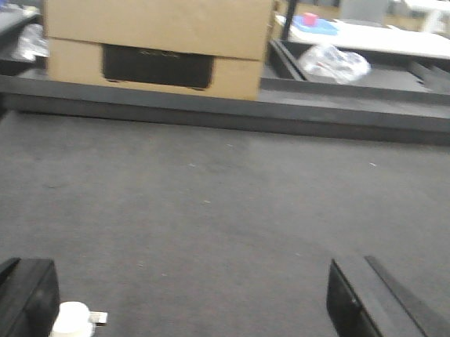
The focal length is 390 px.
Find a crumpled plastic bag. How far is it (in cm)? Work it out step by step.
Position in the image: (332, 62)
Endpoints: (297, 60), (370, 68)
Span in pixels = sqrt((370 - 297)^2 + (68 - 60)^2) = 73 px
Actual span ≈ 27.5 cm
Depth = focal length * actual span / span in pixels = 390 * 27.5 / 73 = 146.9 cm
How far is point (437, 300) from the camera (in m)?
0.538
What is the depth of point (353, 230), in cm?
64.2
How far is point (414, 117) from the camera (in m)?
0.892
